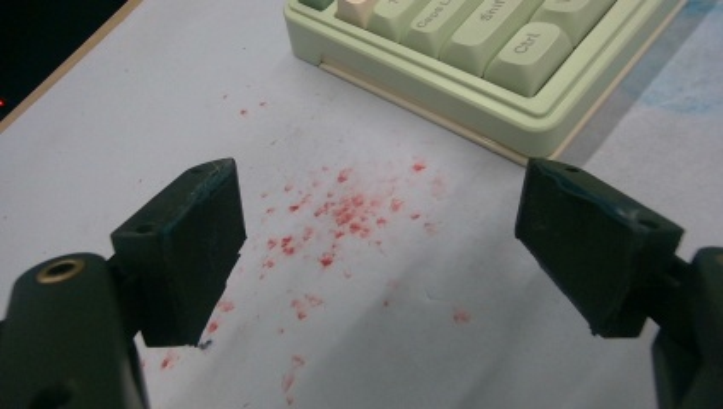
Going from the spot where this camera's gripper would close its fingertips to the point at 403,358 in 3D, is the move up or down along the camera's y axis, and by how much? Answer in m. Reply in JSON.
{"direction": "down", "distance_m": 0.052}

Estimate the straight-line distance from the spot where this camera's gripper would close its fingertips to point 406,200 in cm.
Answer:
3.3

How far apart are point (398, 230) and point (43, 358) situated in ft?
0.336

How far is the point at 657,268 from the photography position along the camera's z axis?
0.068m

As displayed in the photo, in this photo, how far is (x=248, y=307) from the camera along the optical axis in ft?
0.467

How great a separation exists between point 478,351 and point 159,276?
86 mm

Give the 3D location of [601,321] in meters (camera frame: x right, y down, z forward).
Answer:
(0.049, 0.024, 0.075)

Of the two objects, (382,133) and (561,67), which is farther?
(382,133)

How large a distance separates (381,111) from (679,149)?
10.5 cm

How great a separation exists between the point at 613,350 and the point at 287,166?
0.446 ft

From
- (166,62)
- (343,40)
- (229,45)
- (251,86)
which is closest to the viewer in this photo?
(343,40)

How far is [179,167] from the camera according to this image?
0.199 meters

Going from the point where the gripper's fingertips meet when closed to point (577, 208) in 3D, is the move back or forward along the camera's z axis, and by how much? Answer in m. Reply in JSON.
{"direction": "back", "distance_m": 0.028}

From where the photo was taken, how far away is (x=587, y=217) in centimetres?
7.7

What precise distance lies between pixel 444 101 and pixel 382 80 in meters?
0.034

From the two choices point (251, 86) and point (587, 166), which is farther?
point (251, 86)

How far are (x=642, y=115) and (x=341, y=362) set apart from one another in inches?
4.99

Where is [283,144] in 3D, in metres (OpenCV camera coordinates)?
(-0.037, -0.029, 0.178)

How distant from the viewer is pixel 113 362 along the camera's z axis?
49mm

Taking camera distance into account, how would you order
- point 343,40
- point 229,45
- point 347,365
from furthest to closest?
point 229,45 → point 343,40 → point 347,365

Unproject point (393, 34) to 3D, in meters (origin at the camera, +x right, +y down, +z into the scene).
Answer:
(0.012, -0.065, 0.142)

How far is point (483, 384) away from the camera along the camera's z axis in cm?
10.2

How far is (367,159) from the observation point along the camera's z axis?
15.4 centimetres

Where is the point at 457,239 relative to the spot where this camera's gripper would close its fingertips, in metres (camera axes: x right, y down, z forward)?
(0.028, 0.016, 0.017)

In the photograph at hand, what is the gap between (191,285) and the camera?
0.250 ft

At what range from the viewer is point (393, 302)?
0.403 feet

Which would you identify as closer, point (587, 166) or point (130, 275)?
point (130, 275)
